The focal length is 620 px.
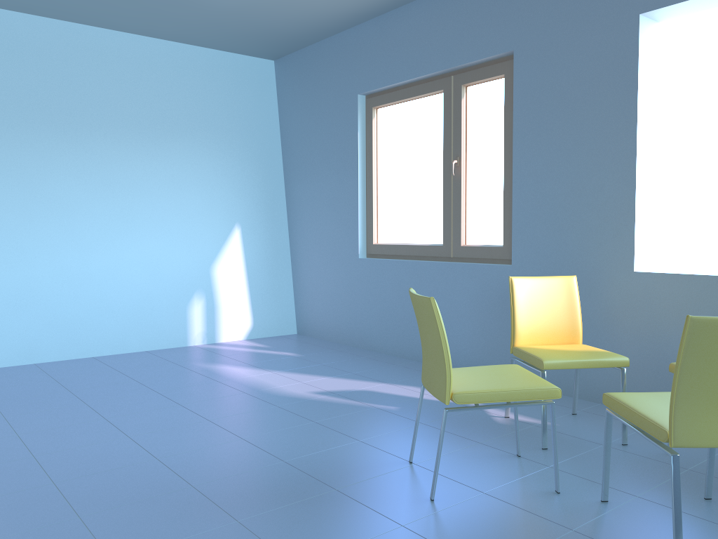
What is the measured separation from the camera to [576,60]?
3.33 meters

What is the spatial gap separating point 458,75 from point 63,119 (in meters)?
2.87

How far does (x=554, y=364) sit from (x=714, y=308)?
87 cm

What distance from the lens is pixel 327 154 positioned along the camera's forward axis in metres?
5.15

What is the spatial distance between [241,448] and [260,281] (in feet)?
9.48

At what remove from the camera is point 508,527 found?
194cm

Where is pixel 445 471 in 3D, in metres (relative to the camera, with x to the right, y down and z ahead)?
(0.33, 0.78, 2.39)

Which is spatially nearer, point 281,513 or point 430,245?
point 281,513

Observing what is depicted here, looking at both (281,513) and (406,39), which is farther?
(406,39)

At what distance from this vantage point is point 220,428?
2.93 meters

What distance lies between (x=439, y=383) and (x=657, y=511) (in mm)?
813

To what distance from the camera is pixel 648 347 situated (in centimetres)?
309

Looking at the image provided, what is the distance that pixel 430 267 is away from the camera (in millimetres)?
4265

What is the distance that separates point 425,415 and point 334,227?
232cm

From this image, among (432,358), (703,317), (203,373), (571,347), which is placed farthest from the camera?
(203,373)

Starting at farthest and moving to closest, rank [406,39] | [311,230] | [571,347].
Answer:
[311,230]
[406,39]
[571,347]

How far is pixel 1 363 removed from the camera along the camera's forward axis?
14.1ft

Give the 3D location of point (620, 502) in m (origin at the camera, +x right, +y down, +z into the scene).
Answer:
(0.89, 0.79, 2.11)

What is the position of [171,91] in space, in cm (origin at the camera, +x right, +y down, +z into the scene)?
(-154, -146, 510)

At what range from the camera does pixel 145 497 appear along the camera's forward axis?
2.17m

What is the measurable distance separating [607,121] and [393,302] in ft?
6.52

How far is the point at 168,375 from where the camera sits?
13.2 ft

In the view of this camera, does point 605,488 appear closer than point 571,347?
Yes
